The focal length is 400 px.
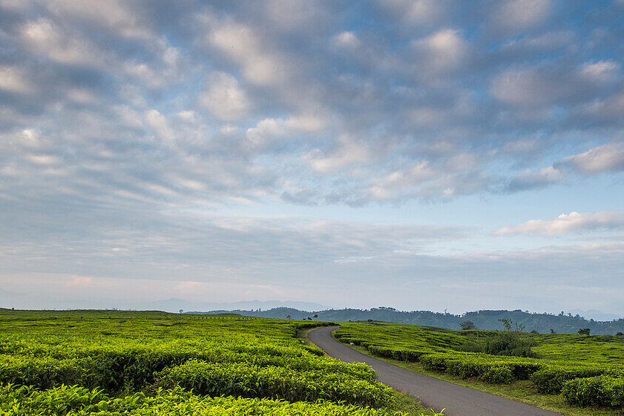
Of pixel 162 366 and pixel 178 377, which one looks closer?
pixel 178 377

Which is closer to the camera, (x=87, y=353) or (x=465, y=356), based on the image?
(x=87, y=353)

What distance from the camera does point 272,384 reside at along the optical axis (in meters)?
7.95

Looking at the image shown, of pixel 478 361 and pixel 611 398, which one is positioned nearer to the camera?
pixel 611 398

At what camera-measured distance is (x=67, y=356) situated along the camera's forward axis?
32.4 feet

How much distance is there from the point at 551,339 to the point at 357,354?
56671 millimetres

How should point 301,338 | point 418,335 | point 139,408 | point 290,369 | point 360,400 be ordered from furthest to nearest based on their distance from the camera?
1. point 418,335
2. point 301,338
3. point 290,369
4. point 360,400
5. point 139,408

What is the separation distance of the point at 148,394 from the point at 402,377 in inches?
505

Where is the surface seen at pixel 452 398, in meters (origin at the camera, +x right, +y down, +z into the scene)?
(5.04, 6.84, 13.42)

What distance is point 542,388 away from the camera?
15517mm

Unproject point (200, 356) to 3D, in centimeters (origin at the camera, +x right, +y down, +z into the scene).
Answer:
(-307, 422, 1130)

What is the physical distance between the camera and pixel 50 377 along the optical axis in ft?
27.1

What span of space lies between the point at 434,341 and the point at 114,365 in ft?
144

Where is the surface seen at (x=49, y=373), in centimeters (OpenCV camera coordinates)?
(-517, 334, 828)

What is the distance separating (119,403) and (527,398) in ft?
48.9

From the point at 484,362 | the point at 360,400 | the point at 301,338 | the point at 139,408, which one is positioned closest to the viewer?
the point at 139,408

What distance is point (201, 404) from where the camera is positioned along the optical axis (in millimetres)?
5579

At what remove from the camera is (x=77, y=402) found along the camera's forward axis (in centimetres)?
572

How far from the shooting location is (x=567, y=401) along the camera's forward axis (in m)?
13.1

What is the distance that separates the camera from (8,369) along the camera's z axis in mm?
8069

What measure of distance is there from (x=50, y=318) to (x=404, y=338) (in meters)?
47.5

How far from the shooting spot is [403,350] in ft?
88.3

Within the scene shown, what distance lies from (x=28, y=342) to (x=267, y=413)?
11.1m
